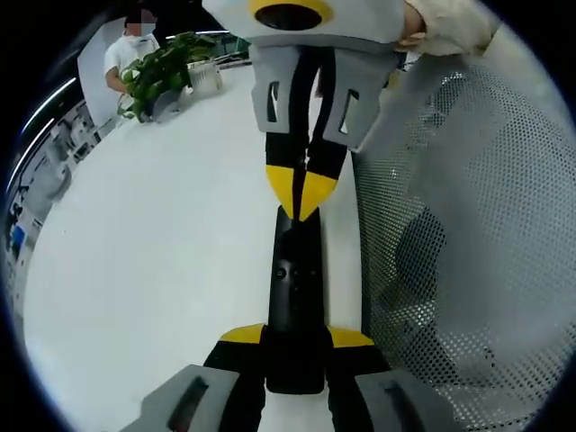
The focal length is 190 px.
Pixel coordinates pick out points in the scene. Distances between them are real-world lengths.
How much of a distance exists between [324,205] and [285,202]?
5.5 centimetres

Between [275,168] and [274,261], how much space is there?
6.9cm

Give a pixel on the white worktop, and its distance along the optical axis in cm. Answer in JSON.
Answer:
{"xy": [145, 270], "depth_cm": 14.4}

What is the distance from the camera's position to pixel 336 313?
129mm

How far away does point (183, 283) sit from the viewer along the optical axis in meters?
0.140

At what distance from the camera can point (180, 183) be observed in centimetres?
21.0

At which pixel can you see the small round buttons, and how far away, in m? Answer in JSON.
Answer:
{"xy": [283, 273], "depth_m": 0.136}

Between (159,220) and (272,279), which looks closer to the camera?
(272,279)

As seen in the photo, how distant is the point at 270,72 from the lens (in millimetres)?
83

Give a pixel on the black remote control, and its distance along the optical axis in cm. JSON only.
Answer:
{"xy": [293, 306], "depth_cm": 12.3}

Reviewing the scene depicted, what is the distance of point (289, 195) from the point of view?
0.443 feet

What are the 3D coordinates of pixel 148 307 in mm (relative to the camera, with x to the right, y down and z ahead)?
(-137, 70, 124)

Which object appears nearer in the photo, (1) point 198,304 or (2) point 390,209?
(1) point 198,304

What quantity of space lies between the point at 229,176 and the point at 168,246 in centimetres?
10.7

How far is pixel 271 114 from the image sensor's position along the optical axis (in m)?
0.105

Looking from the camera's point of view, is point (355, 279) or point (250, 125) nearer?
point (355, 279)

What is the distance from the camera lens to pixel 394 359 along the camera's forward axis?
0.109 metres

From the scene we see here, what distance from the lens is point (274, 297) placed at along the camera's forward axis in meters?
0.130

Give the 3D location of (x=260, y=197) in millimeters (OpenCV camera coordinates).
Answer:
(-38, -34, 191)

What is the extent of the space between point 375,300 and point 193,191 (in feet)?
0.736
